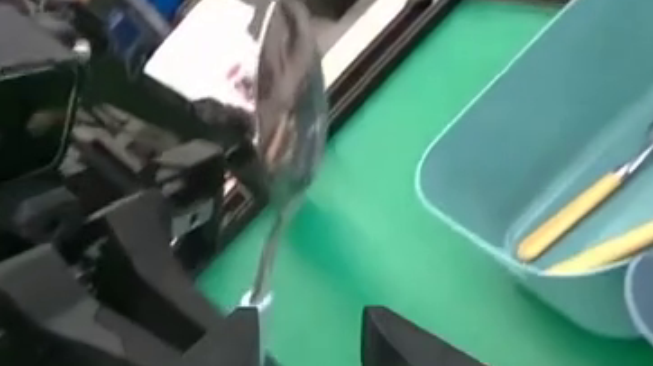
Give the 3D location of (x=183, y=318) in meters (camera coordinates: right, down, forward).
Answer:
(-0.043, 0.040, 0.168)

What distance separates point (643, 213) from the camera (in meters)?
0.469

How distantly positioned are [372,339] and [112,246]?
11.3cm

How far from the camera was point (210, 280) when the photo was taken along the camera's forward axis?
0.745 metres

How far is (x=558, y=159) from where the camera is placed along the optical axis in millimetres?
522

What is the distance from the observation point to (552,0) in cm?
69.5

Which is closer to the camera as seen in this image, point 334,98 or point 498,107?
point 498,107

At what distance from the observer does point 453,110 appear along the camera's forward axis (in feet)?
2.237

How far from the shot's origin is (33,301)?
14.6 cm

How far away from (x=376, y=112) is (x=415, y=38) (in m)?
0.119

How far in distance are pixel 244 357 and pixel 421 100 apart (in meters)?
0.674

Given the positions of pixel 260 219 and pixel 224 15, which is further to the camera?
pixel 224 15

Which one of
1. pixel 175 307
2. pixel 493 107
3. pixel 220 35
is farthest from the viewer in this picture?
pixel 220 35

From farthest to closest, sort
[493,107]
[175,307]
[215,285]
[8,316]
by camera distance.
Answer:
[215,285]
[493,107]
[175,307]
[8,316]

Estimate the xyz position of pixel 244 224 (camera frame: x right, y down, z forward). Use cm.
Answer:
(-11.2, 5.6, 77.6)

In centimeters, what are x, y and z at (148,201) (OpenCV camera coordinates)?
(-6.1, 0.6, 19.4)

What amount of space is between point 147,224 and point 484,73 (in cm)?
57.2

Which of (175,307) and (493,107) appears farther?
(493,107)

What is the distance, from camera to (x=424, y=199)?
442 mm

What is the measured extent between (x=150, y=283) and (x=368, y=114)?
0.624m

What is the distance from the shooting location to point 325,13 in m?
2.986

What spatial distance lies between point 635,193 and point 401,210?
0.712 ft

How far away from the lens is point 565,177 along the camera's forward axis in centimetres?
52.4
